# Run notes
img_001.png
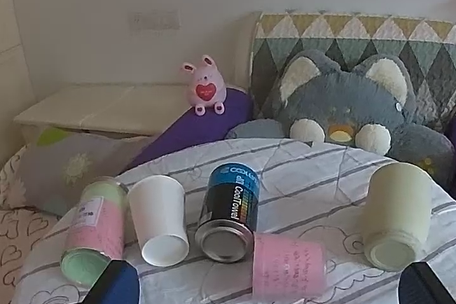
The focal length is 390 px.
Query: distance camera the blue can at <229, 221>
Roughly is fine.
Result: 0.39 m
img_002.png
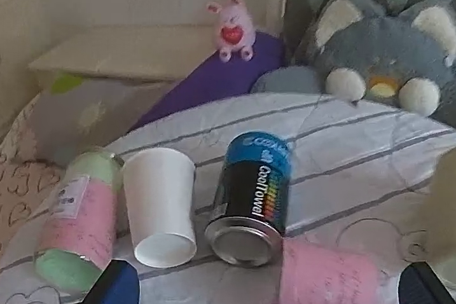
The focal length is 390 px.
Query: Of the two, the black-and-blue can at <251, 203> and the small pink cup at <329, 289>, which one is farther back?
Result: the black-and-blue can
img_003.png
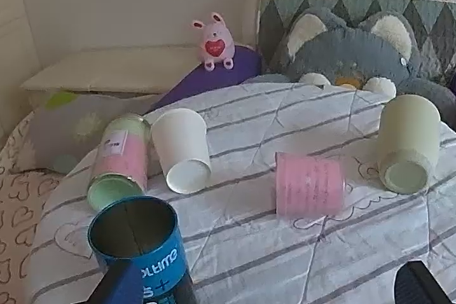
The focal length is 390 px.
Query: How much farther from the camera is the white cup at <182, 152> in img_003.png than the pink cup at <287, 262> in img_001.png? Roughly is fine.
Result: 0.08 m
